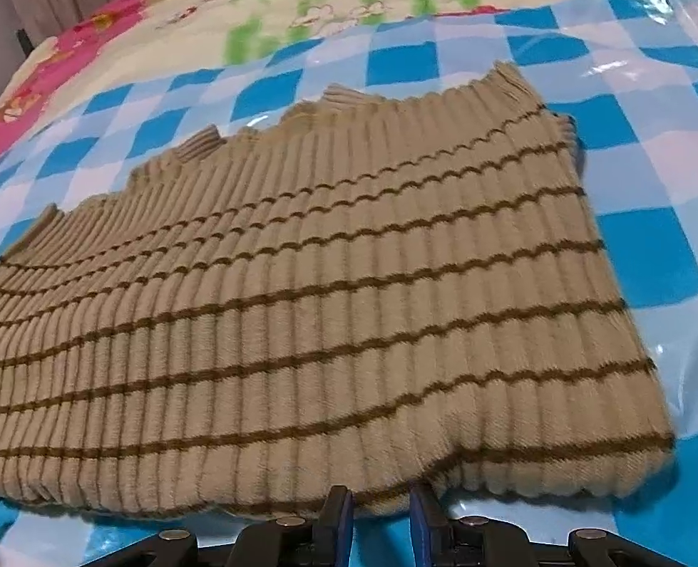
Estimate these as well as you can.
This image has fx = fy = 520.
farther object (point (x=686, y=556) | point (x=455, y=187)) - Point (x=455, y=187).
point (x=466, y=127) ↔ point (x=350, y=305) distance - 0.129 m.
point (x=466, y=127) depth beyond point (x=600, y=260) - 0.081 m.
